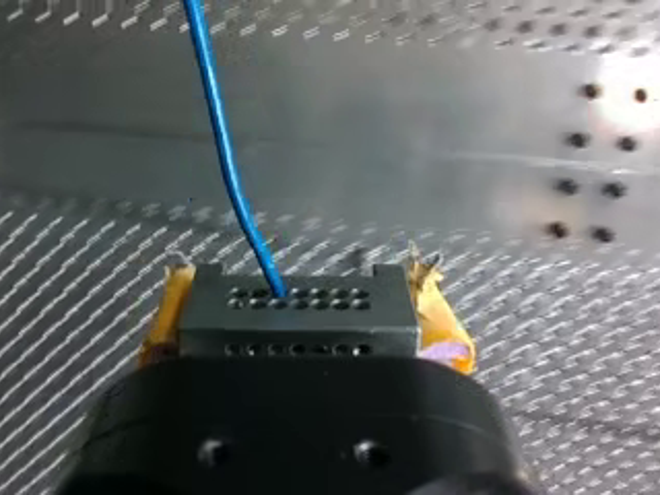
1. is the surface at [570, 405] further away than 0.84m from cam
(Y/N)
N
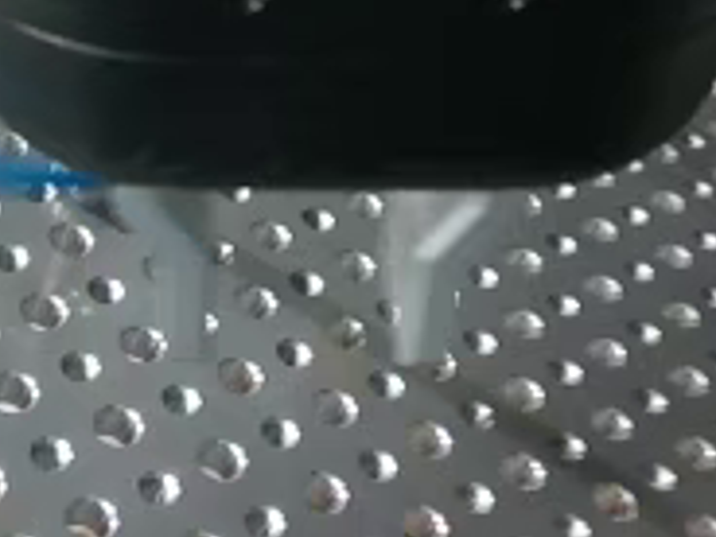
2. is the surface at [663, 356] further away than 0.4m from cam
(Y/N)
N
